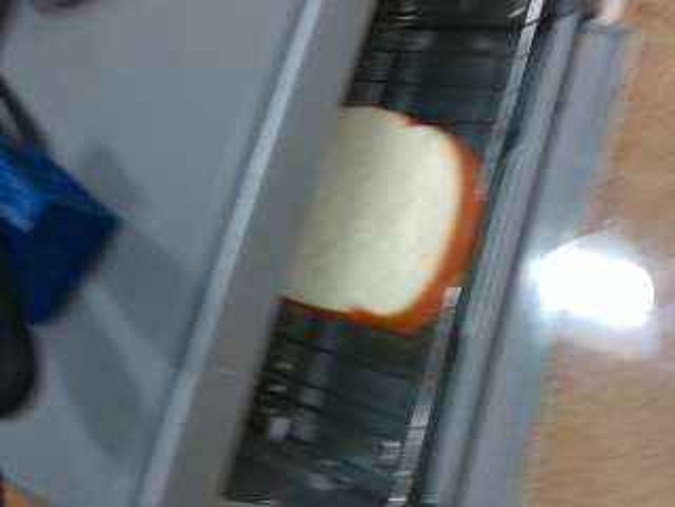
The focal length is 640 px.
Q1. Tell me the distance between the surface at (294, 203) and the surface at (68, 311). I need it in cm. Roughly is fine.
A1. roughly 9 cm

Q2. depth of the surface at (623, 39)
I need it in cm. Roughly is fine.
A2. roughly 36 cm

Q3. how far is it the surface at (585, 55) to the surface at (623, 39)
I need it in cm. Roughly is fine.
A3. roughly 2 cm

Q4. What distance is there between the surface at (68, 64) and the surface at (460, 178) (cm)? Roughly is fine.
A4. roughly 18 cm

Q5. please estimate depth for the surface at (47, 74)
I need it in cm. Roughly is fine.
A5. roughly 29 cm

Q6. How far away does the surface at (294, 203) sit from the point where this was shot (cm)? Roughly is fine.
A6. roughly 22 cm

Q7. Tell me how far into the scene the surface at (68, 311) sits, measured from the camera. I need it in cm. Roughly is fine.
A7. roughly 24 cm

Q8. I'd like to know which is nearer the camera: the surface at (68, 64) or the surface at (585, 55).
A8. the surface at (68, 64)

